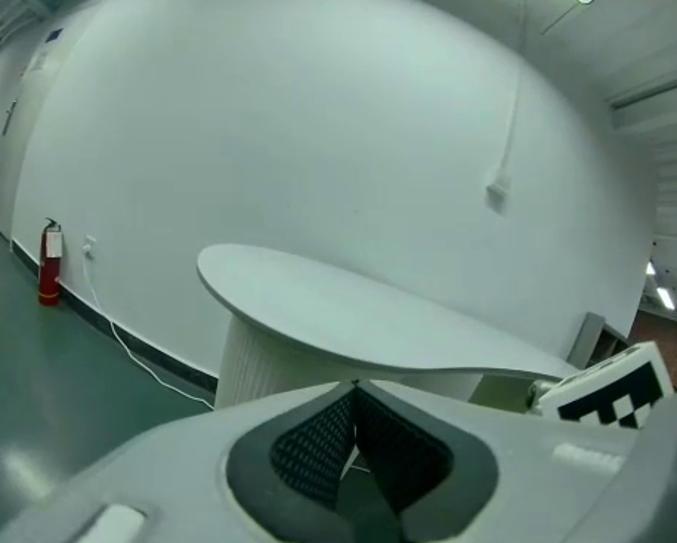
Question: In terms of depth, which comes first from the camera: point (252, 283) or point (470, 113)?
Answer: point (252, 283)

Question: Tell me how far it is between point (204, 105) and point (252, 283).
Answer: 0.942 m

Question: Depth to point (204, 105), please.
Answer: 0.741 m

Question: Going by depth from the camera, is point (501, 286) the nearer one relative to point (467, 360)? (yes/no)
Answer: no

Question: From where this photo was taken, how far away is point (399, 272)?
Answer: 0.828 m

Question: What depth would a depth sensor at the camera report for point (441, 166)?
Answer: 0.774 m

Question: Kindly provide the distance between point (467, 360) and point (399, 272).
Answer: 0.556 m

